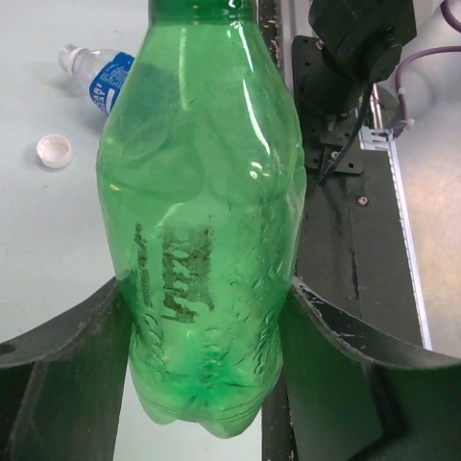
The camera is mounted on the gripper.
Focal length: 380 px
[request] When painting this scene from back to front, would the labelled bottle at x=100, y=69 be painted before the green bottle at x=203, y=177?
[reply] yes
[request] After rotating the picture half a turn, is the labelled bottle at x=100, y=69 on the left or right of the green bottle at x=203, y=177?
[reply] right
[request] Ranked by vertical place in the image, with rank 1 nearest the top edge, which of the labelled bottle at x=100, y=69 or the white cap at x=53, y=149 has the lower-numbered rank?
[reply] the labelled bottle
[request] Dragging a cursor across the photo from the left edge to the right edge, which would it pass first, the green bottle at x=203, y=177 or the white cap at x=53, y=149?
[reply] the white cap
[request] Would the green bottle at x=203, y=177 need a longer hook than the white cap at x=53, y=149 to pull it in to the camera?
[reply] no
